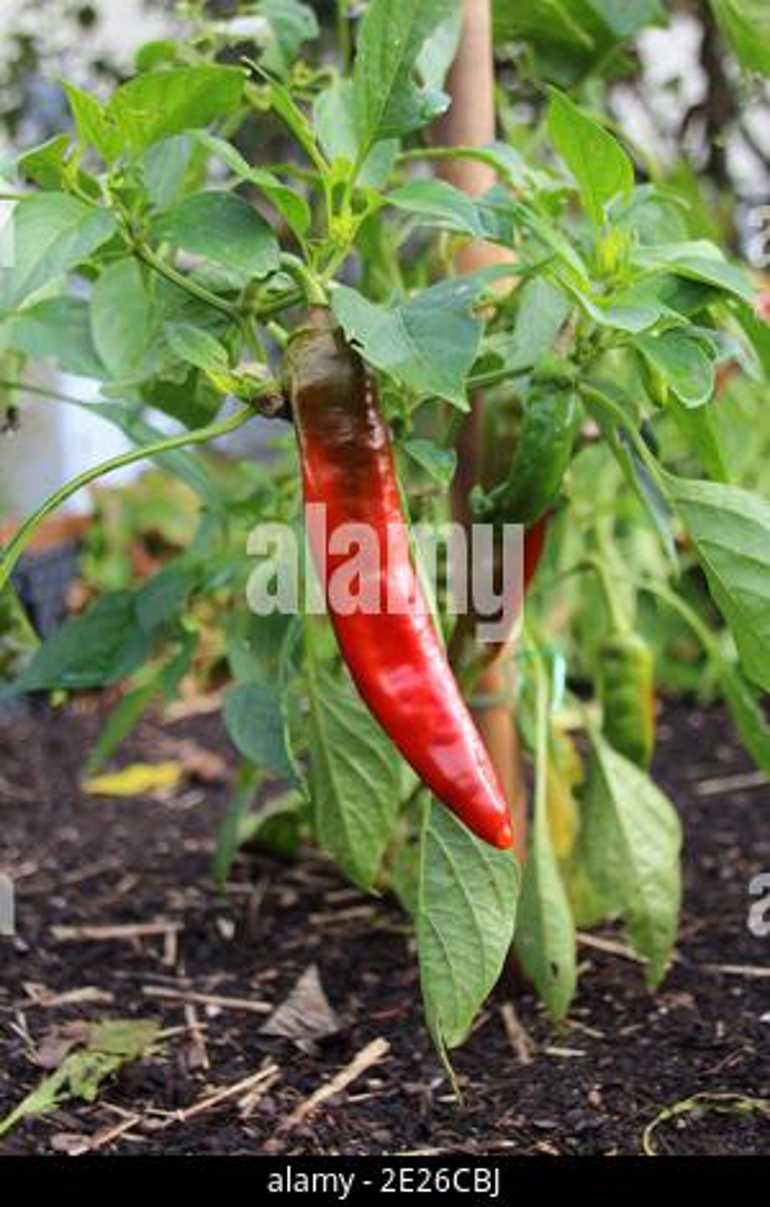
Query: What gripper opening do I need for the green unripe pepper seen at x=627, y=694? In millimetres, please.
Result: 15 mm, roughly.
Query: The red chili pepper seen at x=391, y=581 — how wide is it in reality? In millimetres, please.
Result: Around 21 mm across.
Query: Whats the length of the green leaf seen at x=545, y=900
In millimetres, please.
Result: I'd guess 94 mm.
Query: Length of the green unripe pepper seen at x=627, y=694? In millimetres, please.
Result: Somewhere around 40 mm.
